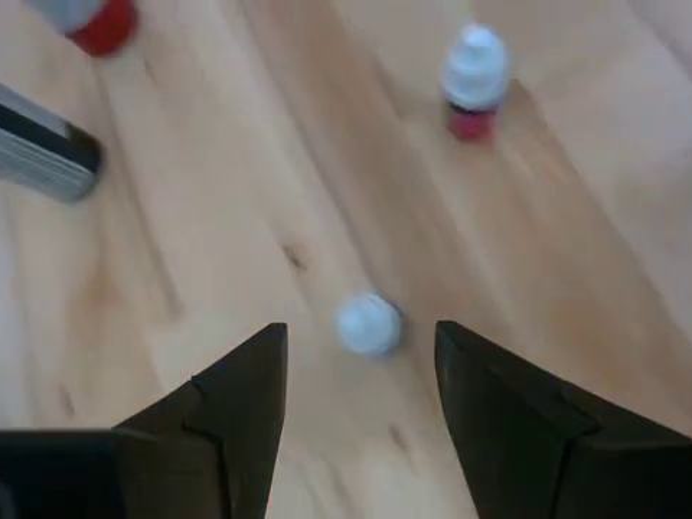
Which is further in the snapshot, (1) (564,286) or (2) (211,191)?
(2) (211,191)

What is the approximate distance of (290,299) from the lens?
175mm

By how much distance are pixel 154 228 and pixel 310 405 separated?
0.325 feet

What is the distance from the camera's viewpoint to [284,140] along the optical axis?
0.187 m

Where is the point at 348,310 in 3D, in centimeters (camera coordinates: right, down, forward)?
(0.0, 1.4, 12.7)

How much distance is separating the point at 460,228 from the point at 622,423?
10.7 cm

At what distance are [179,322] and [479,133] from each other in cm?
13.4

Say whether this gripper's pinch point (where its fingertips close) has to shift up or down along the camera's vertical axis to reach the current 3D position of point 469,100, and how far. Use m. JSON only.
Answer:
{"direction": "up", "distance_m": 0.068}

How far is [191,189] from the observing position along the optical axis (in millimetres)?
194

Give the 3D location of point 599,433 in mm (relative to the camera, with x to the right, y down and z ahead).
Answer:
(32, 22, 59)

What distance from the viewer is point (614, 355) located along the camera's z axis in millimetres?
147

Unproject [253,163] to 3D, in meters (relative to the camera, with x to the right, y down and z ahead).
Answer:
(-0.038, -0.039, 0.189)

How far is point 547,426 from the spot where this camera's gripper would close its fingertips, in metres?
0.052

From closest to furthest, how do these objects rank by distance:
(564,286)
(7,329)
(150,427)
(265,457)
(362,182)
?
(150,427) < (265,457) < (564,286) < (362,182) < (7,329)

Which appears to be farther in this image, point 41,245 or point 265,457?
point 41,245

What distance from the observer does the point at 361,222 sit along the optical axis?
0.570ft

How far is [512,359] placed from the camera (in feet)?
0.276

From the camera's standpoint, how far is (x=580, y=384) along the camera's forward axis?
0.487 ft

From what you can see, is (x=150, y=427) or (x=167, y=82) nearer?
(x=150, y=427)

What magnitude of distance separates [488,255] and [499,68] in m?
0.059

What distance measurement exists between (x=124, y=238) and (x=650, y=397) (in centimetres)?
20.2

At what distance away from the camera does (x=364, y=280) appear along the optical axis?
0.557ft

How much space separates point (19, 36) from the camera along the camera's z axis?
23.5 cm

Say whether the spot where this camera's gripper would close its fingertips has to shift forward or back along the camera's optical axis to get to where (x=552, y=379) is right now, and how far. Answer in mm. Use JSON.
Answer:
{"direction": "back", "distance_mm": 34}

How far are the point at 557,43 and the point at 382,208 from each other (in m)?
0.084

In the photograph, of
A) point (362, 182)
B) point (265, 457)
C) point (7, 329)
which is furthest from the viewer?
point (7, 329)

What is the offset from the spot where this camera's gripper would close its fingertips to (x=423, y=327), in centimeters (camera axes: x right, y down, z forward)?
(2.2, 0.3, 5.3)
